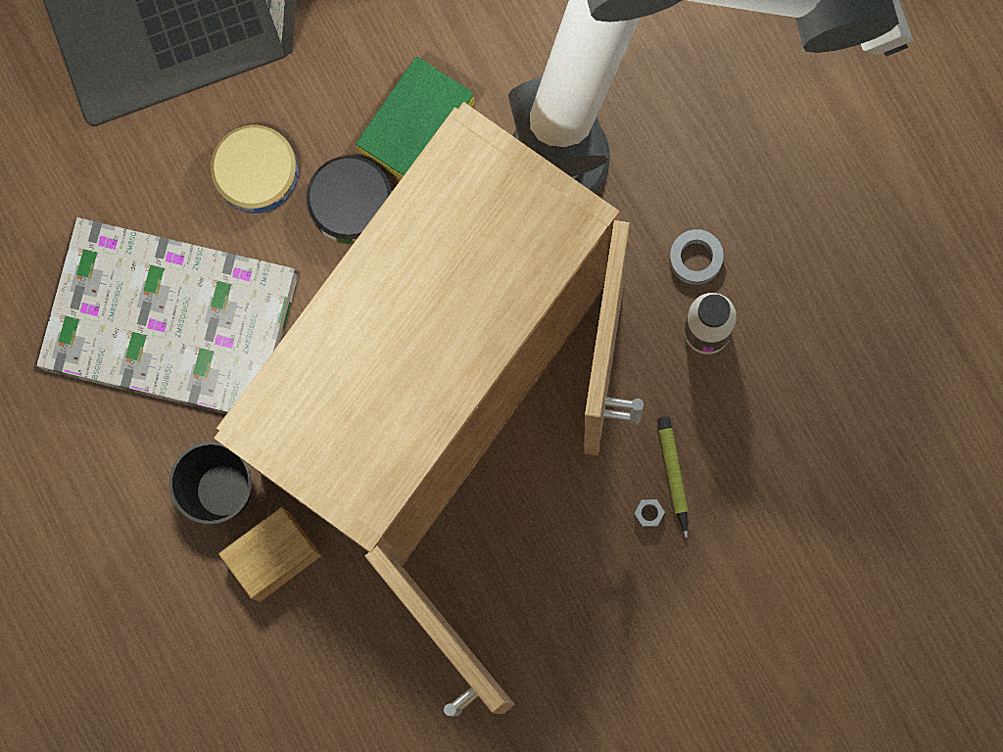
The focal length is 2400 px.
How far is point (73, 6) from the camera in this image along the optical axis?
243.6 cm

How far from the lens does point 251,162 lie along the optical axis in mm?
2383

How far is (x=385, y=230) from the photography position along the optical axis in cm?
209.0

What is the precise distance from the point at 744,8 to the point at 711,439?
63.1 cm

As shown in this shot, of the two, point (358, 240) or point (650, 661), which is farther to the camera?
point (650, 661)

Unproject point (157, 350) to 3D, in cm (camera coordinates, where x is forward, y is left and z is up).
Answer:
(236.2, 33.9, 2.6)

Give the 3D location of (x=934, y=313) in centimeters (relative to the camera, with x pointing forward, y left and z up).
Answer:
(237.5, -43.0, 6.2)

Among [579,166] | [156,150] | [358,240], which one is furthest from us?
[156,150]

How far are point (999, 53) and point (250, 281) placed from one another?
78.5cm

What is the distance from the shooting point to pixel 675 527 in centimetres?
235.4

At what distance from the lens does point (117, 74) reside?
2424 millimetres

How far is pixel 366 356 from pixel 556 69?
29.7cm

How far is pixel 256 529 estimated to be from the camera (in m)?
2.298

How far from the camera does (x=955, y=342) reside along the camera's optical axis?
2371 millimetres

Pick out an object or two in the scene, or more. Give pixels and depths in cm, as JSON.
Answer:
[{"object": "book", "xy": [165, 316], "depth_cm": 236.7}]

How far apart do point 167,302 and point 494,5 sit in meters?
0.447

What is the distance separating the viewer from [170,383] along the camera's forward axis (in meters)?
2.357

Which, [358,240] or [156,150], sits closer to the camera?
[358,240]
